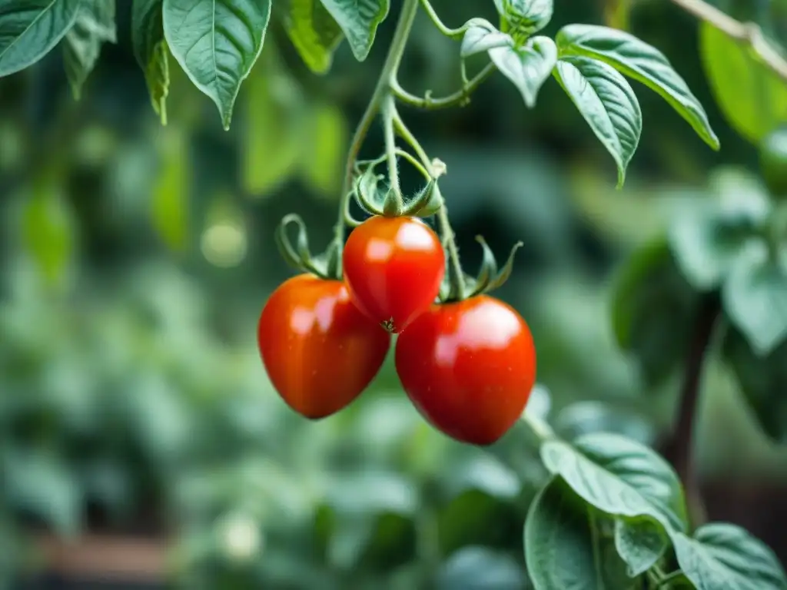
gripper opening for the ripe red tomato at (468, 367) - 3.9 centimeters
the green stem at (444, 100) width (real) - 0.3 centimeters
the green stem at (444, 100) camera range - 39.0 centimeters
estimated depth of the ripe red tomato at (468, 367) - 40.5 centimeters
